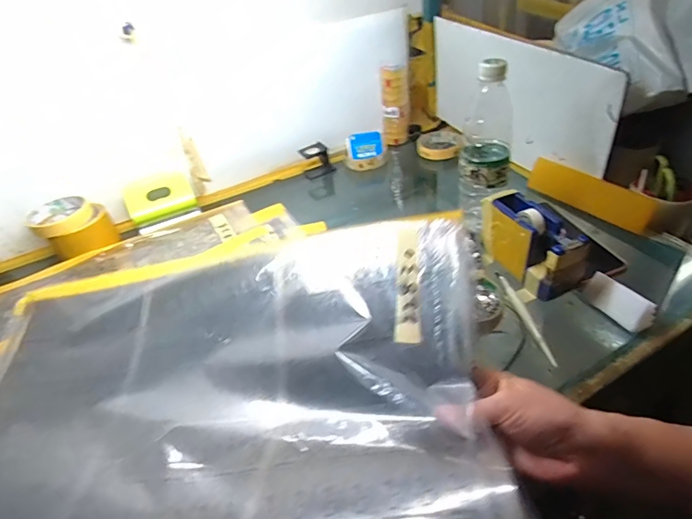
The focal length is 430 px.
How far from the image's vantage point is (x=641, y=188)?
0.598m

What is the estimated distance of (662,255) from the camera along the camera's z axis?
1.838 feet

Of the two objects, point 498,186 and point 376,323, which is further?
point 498,186

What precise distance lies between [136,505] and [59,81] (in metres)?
0.832

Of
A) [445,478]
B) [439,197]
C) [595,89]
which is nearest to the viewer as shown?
[445,478]

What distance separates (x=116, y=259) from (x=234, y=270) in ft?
1.035

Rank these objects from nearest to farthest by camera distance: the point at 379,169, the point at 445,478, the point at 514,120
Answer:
the point at 445,478 → the point at 514,120 → the point at 379,169

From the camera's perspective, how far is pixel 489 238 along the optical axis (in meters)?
0.559

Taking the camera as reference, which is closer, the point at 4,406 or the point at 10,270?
the point at 4,406

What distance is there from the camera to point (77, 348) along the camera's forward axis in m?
0.500

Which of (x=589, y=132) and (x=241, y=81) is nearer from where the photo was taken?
(x=589, y=132)

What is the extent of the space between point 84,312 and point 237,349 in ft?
0.779

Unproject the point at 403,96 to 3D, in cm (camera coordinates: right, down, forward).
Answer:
(11.6, -32.6, 85.2)

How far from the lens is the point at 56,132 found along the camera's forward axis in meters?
0.880

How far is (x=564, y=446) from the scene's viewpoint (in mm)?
294

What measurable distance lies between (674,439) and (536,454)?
0.100 metres

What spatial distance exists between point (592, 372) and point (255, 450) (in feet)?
1.084

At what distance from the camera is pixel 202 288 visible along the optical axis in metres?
0.474

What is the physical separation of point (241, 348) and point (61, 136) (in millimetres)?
736

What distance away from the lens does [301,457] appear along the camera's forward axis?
34.0cm

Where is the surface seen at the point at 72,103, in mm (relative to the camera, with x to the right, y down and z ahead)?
(-534, -305, 877)

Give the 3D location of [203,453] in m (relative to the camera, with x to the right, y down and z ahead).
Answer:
(-0.119, 0.163, 0.373)

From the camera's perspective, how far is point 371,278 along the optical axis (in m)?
0.400
